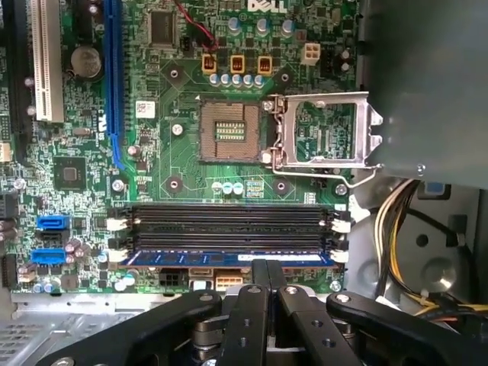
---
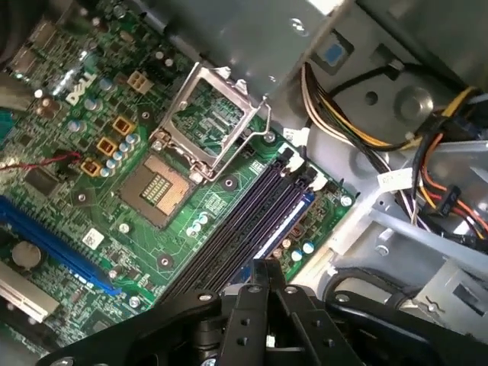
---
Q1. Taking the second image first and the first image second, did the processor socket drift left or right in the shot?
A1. right

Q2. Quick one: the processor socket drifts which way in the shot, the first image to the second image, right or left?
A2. left

